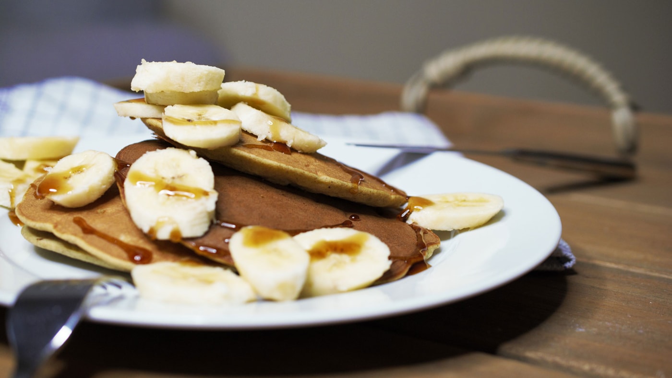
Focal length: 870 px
Input: Estimate the actual length of the sliced banana at column 190, row 284. Answer in centimeters. Roughly is fine.
Output: close to 3 cm
Input: How much does the pancake at column 294, row 215 measure along its longest side? Answer in centimeters. Roughly is fine.
Output: About 11 cm, I think.
Input: How do the sliced banana at column 190, row 284 and the pancake at column 294, row 215 compare, which is closer to the camera?
Output: I'd say the sliced banana.
